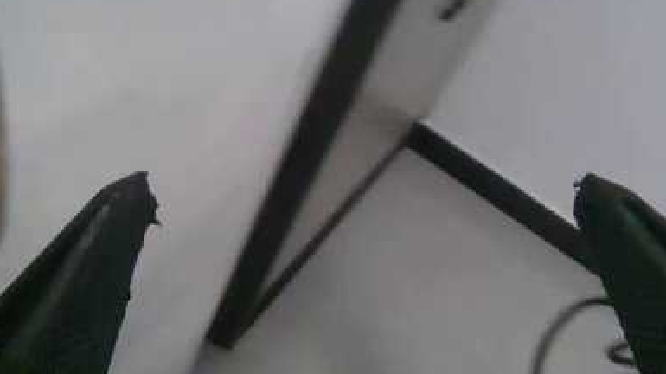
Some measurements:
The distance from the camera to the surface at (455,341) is 1.07 metres.
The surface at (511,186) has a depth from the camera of 1.32 metres.
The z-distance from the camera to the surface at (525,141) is 1.33 metres.
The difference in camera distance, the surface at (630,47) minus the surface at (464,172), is -0.22 metres.
